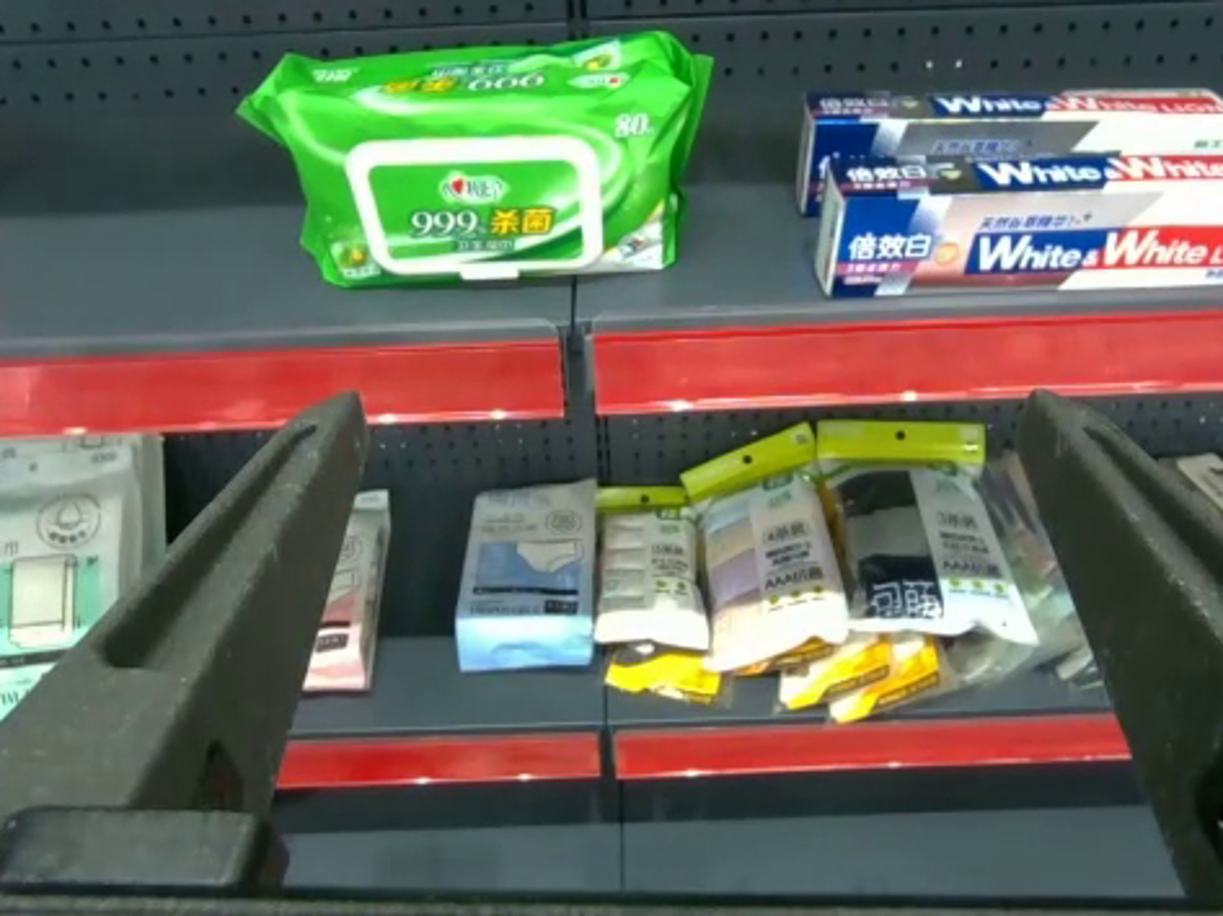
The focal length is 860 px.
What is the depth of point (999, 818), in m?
0.98
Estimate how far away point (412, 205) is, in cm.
40.6
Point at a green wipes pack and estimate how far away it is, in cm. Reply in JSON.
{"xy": [489, 161], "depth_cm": 38.8}
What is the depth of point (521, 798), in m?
1.03
